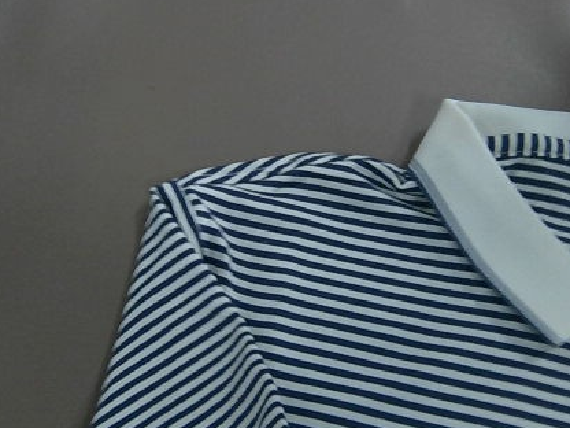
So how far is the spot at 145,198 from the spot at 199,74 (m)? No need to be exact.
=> 0.07 m
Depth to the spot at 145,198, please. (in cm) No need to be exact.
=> 29 cm
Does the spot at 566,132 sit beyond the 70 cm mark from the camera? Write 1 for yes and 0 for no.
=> 0
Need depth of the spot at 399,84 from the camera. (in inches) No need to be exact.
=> 13 in
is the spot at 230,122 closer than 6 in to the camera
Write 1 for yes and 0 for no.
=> 0
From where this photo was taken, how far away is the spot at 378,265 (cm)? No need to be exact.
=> 29 cm
